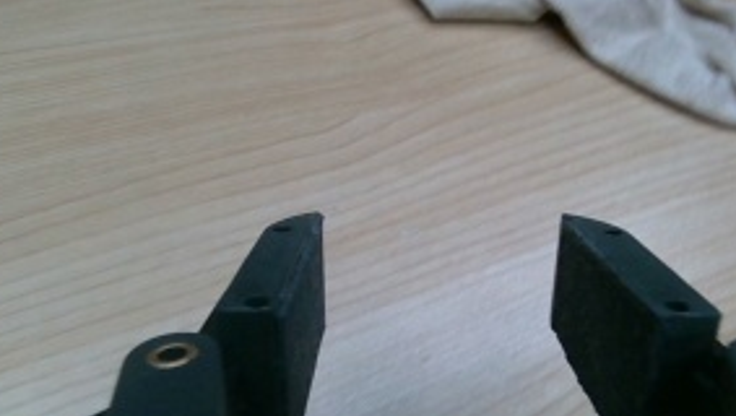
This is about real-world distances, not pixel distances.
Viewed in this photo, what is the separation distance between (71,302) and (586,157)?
6.56 inches

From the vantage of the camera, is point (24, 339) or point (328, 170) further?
point (328, 170)

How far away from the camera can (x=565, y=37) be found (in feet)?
0.800

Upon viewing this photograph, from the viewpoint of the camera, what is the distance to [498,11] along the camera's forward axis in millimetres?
248

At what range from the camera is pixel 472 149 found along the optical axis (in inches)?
7.72

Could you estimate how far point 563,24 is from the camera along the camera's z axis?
0.825 ft

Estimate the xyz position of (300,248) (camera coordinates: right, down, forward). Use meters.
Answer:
(-0.010, 0.006, 0.088)

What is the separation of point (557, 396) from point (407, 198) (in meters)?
0.075

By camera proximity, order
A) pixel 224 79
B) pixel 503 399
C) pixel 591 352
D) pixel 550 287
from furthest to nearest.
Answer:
pixel 224 79 → pixel 550 287 → pixel 503 399 → pixel 591 352

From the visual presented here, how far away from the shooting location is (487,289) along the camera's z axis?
0.157m

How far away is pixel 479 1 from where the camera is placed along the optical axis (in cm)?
24.7

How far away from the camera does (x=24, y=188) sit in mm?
182

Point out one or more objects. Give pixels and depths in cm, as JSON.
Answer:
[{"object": "sock", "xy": [602, 3], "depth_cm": 23.2}]

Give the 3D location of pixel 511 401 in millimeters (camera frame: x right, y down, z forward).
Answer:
(35, 47, 135)

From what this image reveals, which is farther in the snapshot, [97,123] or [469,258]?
[97,123]

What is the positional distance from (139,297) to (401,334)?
0.237 feet

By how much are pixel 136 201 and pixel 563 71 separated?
0.167m

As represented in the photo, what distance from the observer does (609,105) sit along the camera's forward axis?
0.213 metres
